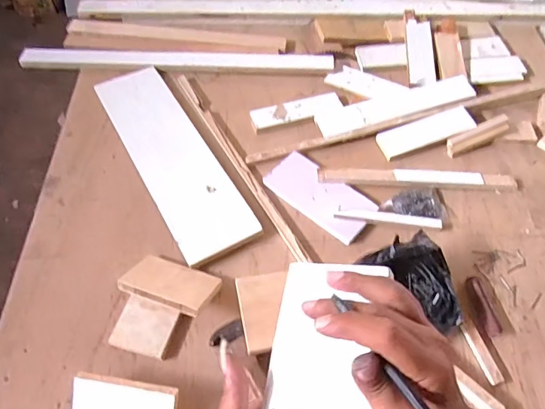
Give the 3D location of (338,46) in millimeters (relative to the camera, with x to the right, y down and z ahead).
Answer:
(163, -387, 1092)

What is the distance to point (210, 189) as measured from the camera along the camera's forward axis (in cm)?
87.0

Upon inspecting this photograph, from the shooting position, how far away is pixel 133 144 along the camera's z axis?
931mm

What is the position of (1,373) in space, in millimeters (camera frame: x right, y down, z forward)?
(-418, 260, 699)

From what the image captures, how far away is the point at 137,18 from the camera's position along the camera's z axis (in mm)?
1130

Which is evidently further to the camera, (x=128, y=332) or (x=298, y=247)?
(x=298, y=247)

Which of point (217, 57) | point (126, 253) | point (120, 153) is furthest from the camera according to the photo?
point (217, 57)

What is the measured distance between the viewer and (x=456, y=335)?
0.724m

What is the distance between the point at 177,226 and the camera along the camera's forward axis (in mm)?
819

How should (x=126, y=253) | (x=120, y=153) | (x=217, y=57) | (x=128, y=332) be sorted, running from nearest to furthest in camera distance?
(x=128, y=332), (x=126, y=253), (x=120, y=153), (x=217, y=57)

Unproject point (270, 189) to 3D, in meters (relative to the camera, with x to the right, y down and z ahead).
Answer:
(-0.004, -0.029, 0.881)

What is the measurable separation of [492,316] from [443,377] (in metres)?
0.516

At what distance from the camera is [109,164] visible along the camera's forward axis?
0.907 metres

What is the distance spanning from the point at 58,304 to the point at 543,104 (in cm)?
106.1

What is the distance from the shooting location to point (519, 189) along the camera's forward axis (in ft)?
2.887

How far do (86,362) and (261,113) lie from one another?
0.583 metres

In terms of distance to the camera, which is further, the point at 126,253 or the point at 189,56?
the point at 189,56

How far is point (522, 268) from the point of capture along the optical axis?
79.1cm

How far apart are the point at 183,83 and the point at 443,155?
1.961ft

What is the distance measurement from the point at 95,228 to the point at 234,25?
61.7cm

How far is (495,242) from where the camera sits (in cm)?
82.2

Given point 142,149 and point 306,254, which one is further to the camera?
point 142,149

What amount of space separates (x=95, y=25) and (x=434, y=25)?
2.718ft
